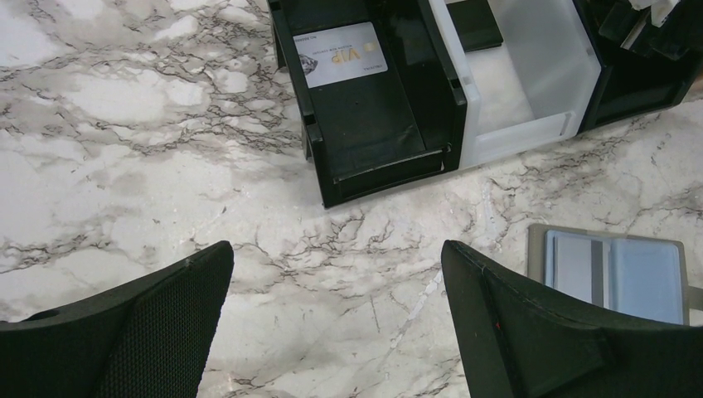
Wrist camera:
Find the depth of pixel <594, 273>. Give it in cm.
Maybe 32.9 cm.
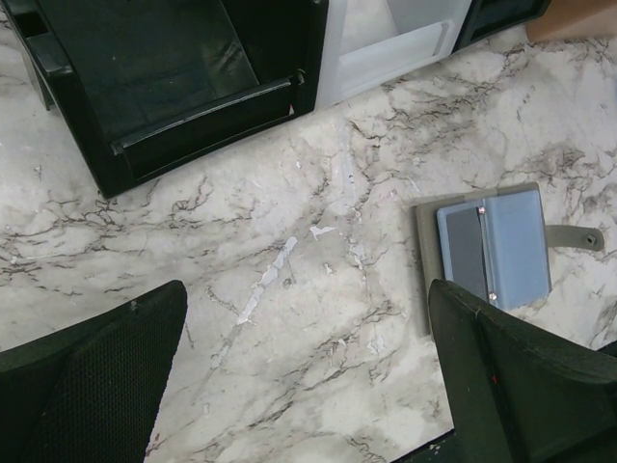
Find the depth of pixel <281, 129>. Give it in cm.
Maybe 26.2 cm.
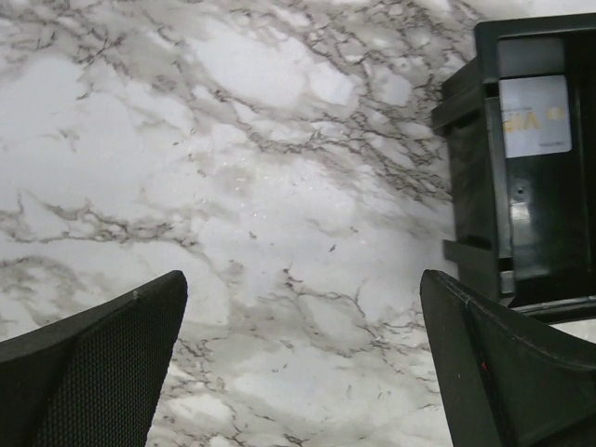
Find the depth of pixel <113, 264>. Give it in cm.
Maybe 28.0 cm.
